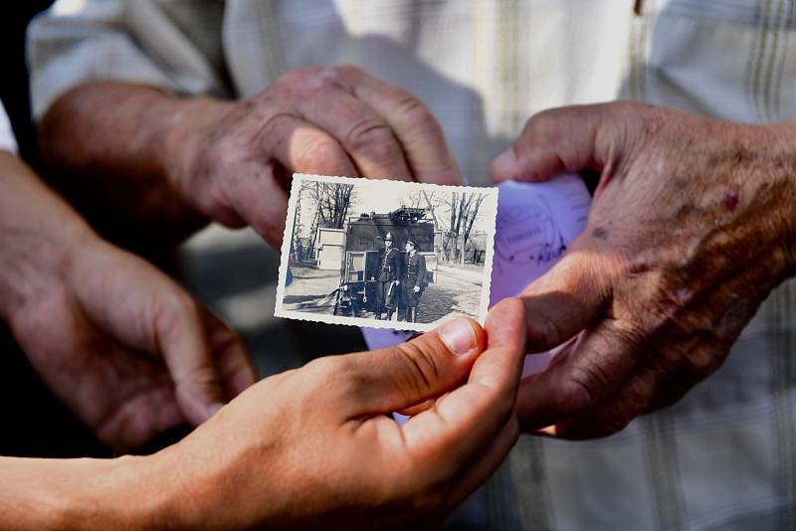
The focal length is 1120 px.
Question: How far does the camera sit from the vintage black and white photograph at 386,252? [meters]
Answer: Estimated at 0.459 m.

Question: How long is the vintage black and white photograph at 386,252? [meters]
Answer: Approximately 0.086 m.

